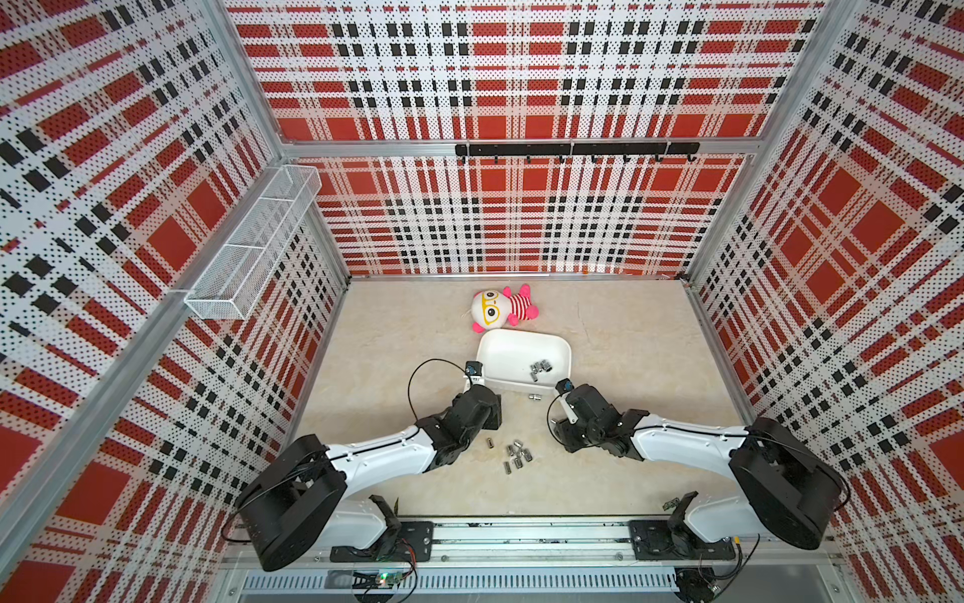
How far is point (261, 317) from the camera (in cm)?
86.0
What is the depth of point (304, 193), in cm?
83.4
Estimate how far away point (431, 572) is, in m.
0.716
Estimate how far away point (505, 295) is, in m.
1.102
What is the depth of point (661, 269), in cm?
126.4
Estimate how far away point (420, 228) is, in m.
1.152
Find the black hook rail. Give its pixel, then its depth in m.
(494, 151), 0.898 m
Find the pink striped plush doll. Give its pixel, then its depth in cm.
(491, 309), 105.3 cm
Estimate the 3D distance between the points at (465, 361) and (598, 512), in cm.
44.0
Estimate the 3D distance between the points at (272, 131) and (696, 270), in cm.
127.1
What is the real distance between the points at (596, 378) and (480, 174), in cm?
63.7
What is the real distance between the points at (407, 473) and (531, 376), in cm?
47.9
